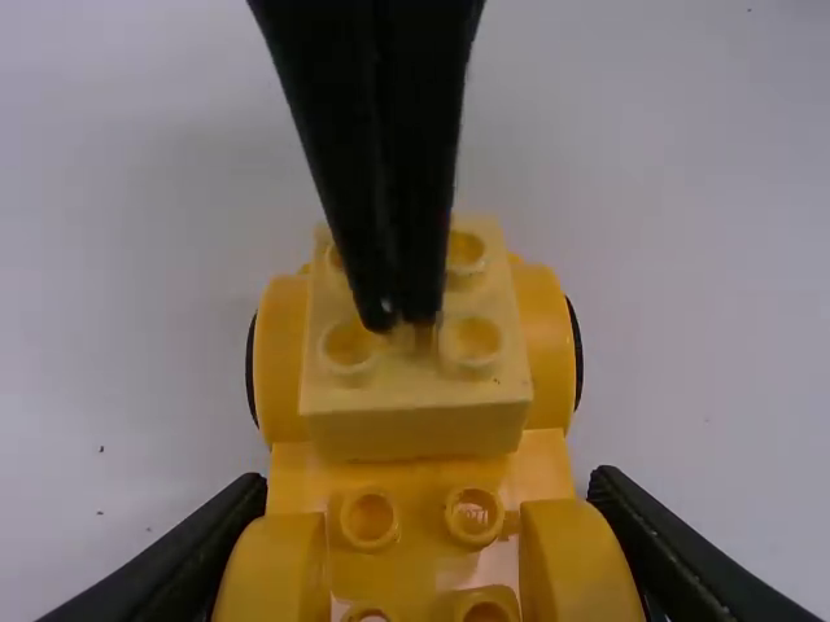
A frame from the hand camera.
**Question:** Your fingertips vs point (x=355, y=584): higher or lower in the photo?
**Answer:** Higher.

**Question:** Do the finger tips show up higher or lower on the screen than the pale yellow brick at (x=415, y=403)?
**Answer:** Lower.

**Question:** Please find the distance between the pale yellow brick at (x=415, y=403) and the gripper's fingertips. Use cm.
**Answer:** Around 3.6cm.

